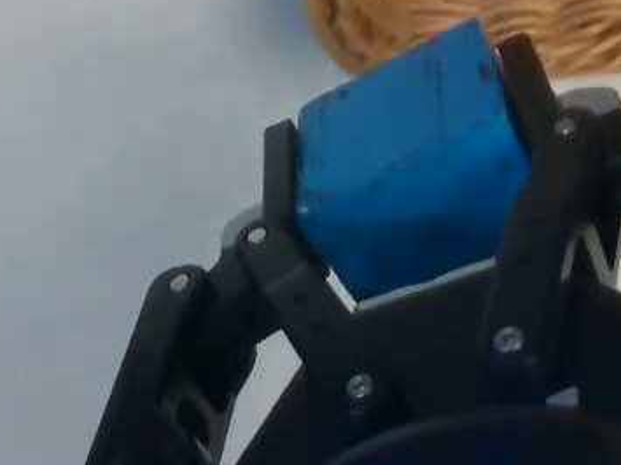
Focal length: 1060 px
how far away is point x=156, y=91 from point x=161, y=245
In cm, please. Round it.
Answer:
7cm.
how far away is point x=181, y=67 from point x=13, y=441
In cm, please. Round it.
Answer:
21cm.
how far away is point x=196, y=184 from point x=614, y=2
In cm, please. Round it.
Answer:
17cm.
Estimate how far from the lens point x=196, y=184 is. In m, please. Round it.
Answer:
0.43m.
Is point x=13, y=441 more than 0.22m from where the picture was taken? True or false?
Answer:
True.
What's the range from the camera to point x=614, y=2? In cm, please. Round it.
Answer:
35cm.
